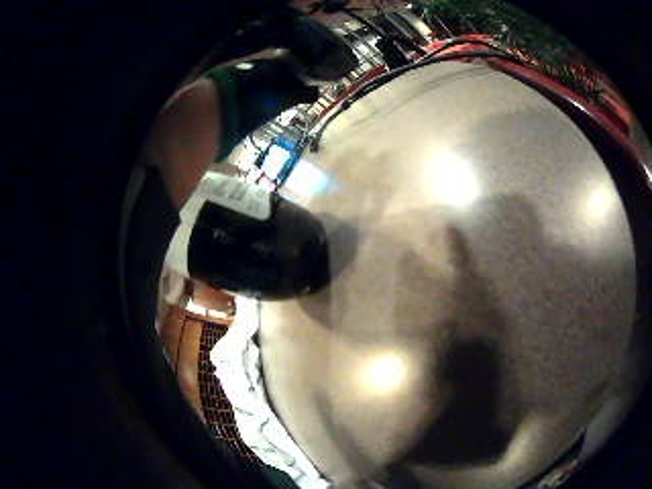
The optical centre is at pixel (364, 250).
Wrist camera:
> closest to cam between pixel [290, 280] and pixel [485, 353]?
Pixel [485, 353] is closer.
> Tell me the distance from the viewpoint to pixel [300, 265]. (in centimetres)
Maybe 6.1 centimetres.
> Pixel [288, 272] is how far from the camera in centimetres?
5.7 centimetres or so.
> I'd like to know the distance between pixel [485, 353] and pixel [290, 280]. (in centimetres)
Roughly 6.6 centimetres in a straight line.
